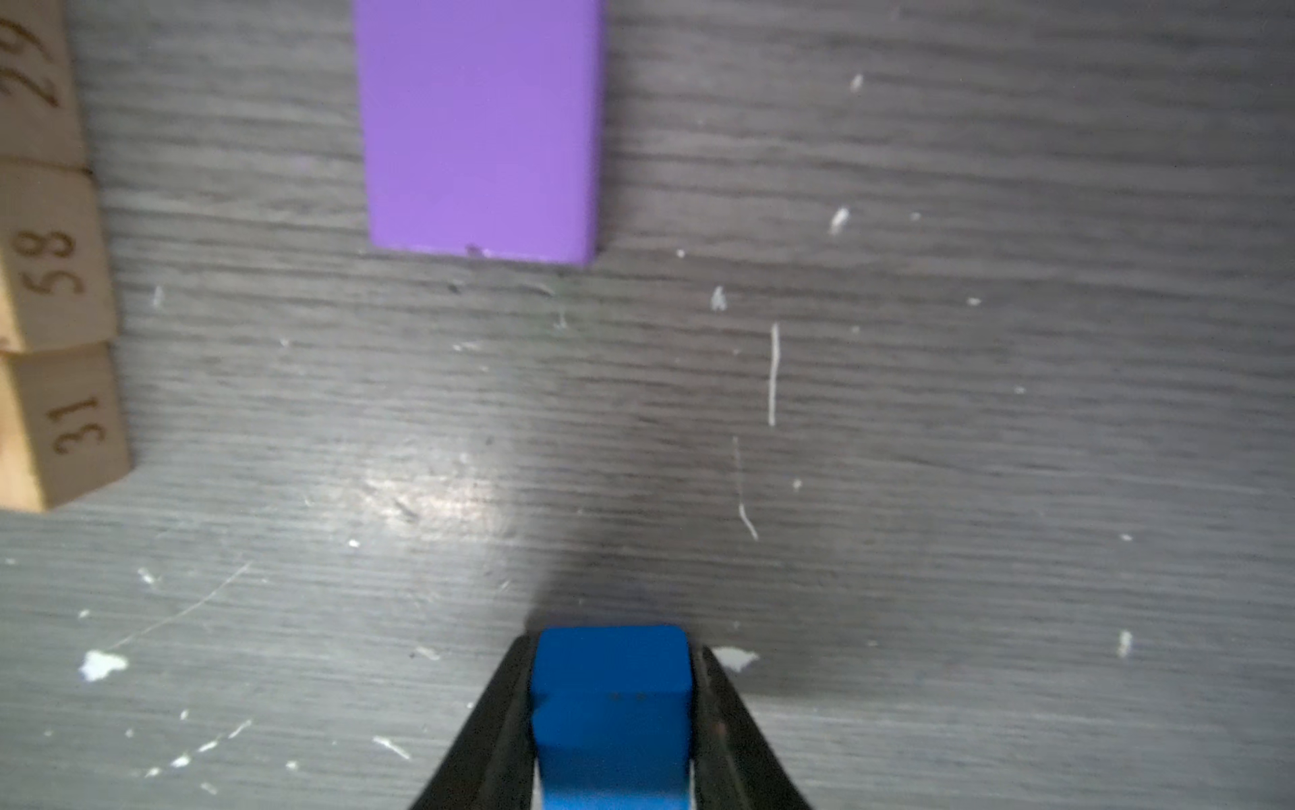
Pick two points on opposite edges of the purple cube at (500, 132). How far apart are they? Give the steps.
Physical size: about 2.9 cm
Opposite edges: (363, 132), (599, 132)
Size in pixels = 599 - 363 = 236 px
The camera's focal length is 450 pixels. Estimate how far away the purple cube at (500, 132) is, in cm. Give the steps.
Depth = focal length * physical size / size in pixels = 450 * 2.9 / 236 = 5.5 cm
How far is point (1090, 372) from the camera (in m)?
0.077
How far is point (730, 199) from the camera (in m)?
0.071
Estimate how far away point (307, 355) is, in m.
0.079
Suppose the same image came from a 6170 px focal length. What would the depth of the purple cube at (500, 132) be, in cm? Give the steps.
Depth = focal length * physical size / size in pixels = 6170 * 2.9 / 236 = 75.8 cm
